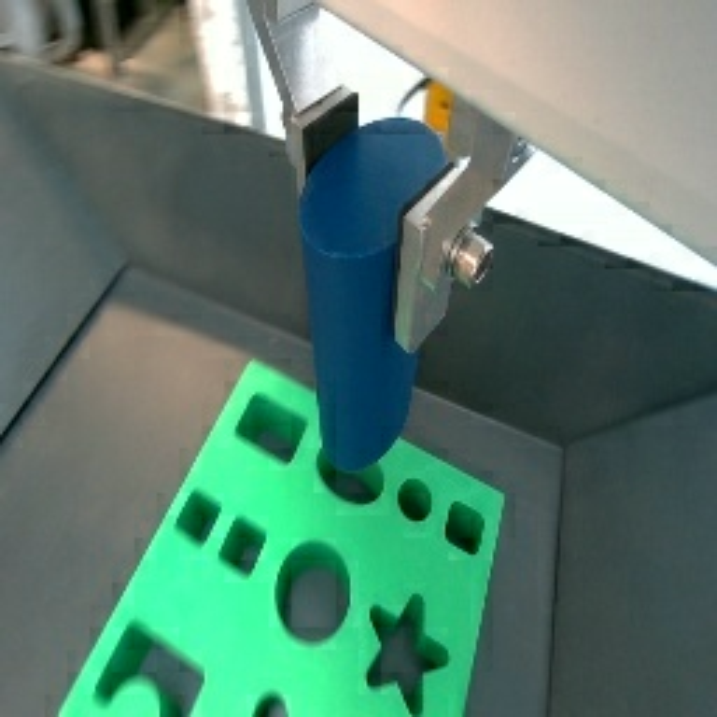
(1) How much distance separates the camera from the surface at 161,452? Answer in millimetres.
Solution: About 401 mm.
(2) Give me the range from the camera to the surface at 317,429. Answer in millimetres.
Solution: About 361 mm.
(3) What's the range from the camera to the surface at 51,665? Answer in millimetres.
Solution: About 323 mm.
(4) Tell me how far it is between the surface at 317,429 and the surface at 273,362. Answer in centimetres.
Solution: About 11.0 cm.
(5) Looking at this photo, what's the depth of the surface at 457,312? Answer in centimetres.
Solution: About 39.0 cm.
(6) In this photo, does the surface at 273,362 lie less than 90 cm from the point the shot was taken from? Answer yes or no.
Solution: Yes.
